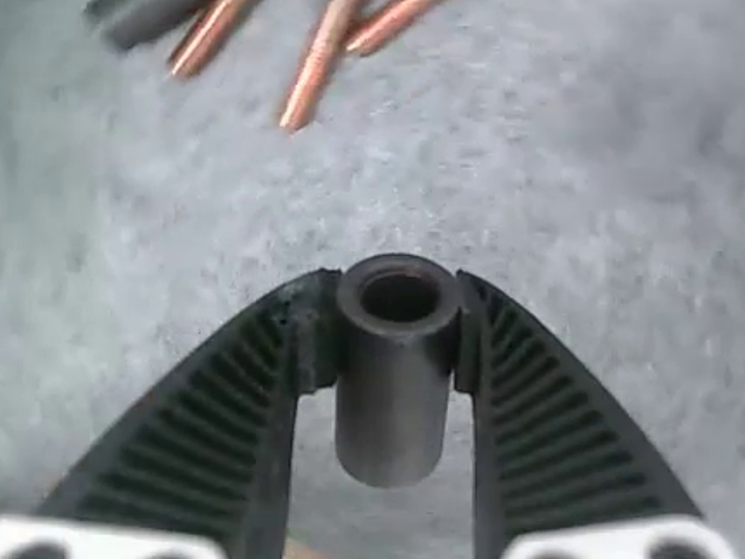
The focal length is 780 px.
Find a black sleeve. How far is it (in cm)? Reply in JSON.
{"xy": [391, 398], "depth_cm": 12.4}
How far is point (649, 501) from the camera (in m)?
0.084
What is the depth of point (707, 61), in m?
0.259
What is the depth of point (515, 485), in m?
0.088
